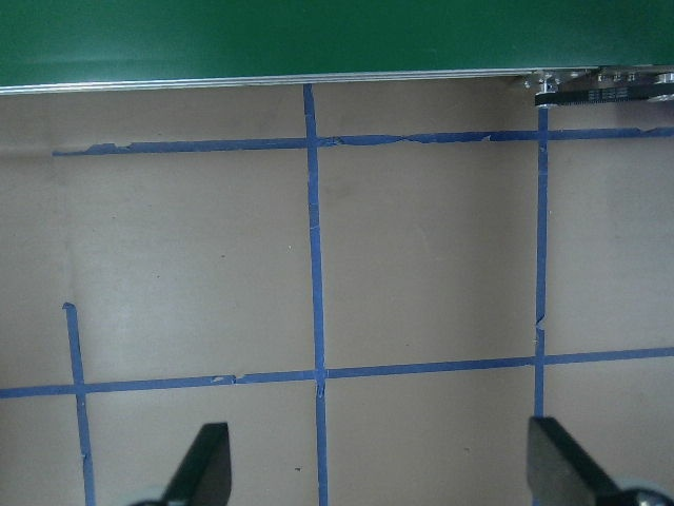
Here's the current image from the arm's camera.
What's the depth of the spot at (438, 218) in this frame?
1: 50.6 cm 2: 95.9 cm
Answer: 1
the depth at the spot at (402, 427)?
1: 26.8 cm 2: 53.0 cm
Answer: 2
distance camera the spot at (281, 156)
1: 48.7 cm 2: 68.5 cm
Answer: 1
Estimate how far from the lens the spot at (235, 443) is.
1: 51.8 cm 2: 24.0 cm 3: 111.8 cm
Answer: 1
